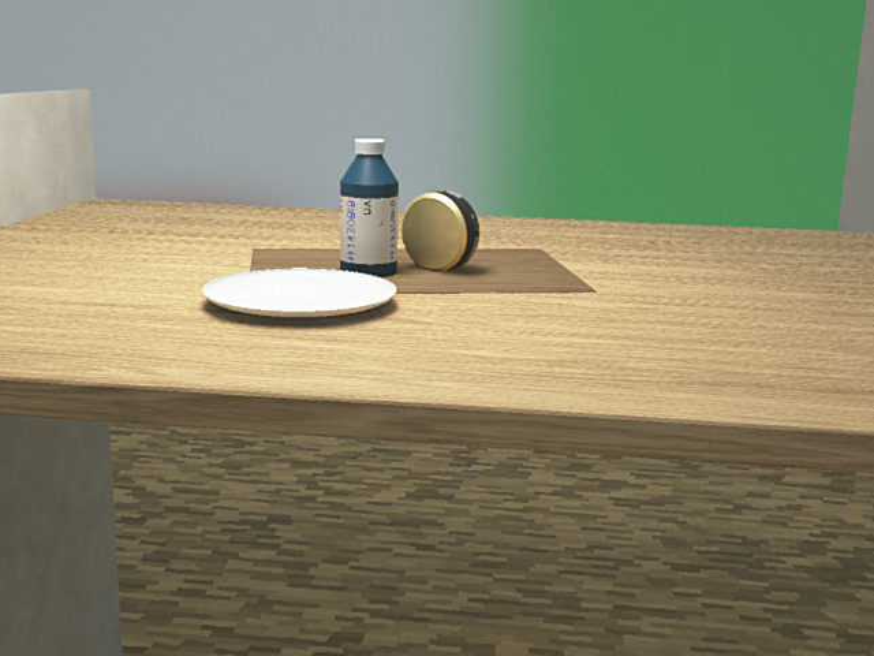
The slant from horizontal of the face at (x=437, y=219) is 90 deg.
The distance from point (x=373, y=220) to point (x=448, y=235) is 8.4 centimetres.
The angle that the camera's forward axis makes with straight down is 75 deg.
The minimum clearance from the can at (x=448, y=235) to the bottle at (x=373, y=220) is 1.5 centimetres.
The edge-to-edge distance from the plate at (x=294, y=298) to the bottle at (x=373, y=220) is 3.9 centimetres.
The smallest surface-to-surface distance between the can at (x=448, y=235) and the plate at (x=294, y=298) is 10.9 centimetres.
